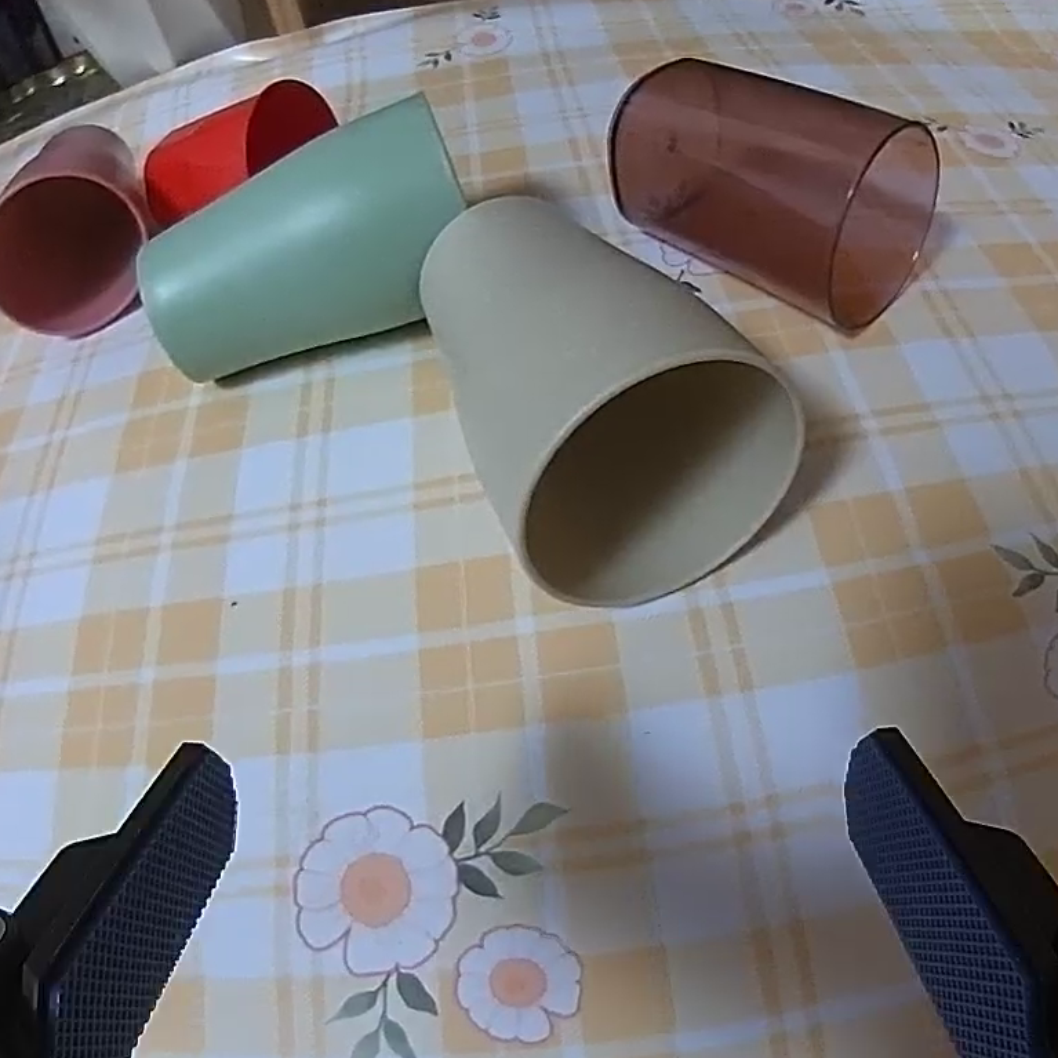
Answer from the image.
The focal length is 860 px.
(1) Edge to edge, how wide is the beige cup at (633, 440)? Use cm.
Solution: 6 centimetres.
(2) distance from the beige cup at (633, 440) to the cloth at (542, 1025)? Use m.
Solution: 0.15 metres.
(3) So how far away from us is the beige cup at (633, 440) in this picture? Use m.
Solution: 0.23 metres.
